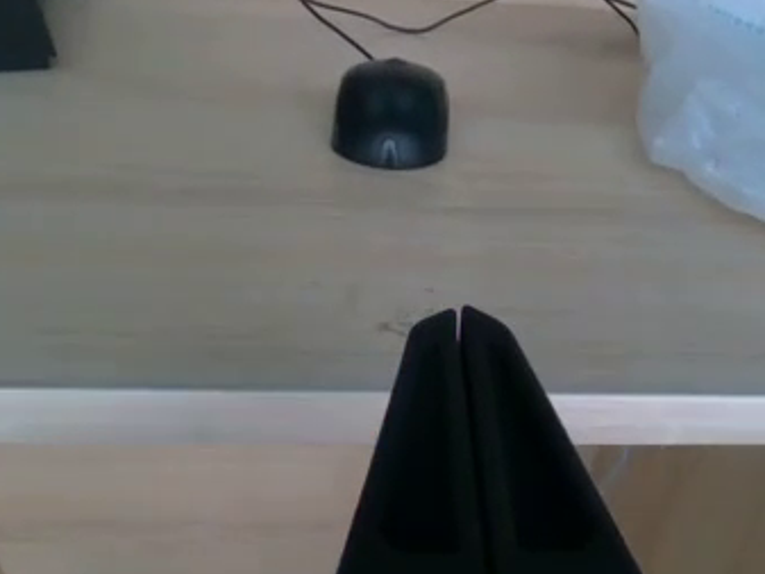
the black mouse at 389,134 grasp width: 5.0cm
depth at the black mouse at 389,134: 32.5cm
